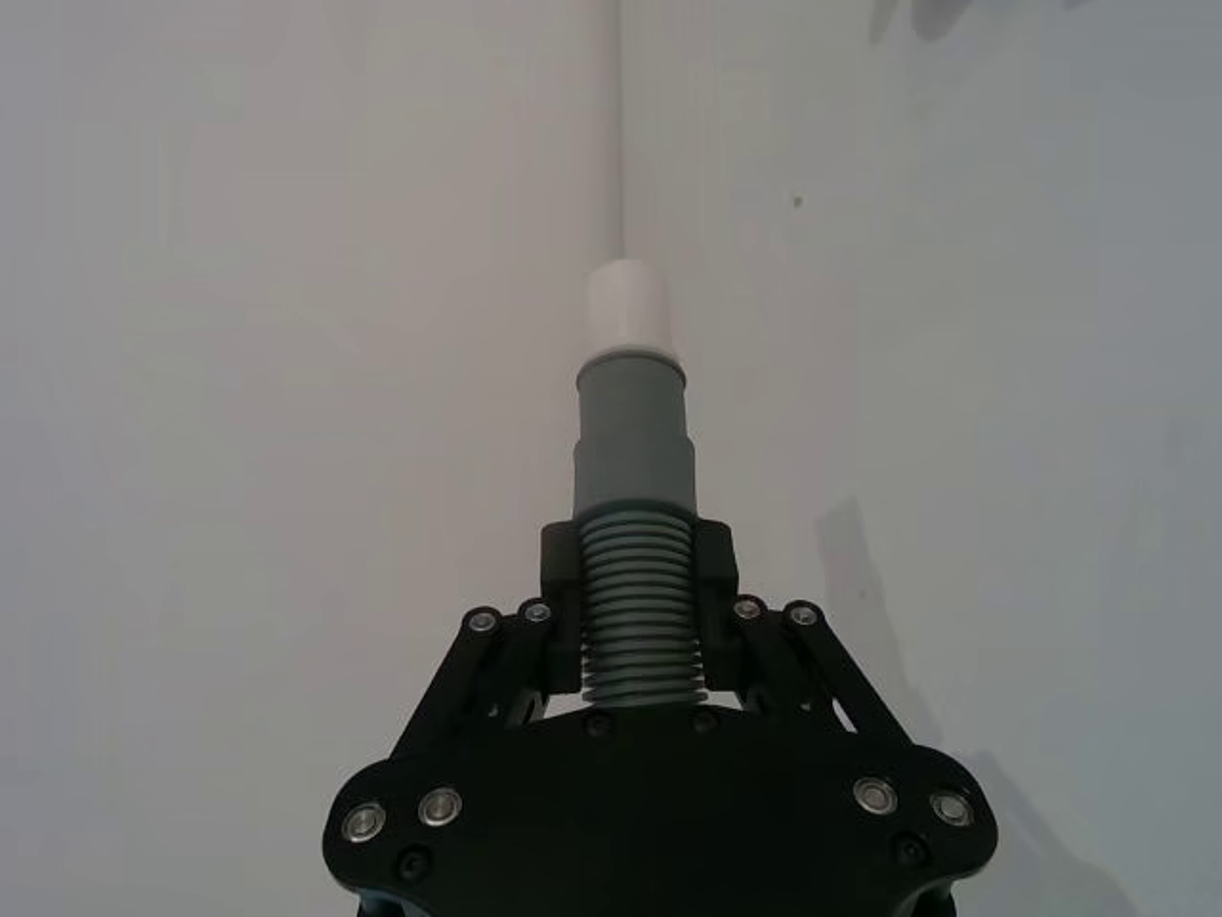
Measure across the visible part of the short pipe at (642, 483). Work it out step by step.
True size ≈ 2.5 cm
Edge pixels: (576, 486), (694, 481)
Size in pixels = √((694 - 576)² + (486 - 481)²) = 118 px
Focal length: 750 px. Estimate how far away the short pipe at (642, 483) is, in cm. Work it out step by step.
Distance = focal length × true size / size in pixels = 750 × 2.5 / 118 = 15.9 cm
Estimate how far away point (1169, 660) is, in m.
0.167
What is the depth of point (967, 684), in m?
0.207
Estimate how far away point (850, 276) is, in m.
0.266
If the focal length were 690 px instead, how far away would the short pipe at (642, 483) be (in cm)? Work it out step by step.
Distance = focal length × true size / size in pixels = 690 × 2.5 / 118 = 14.6 cm
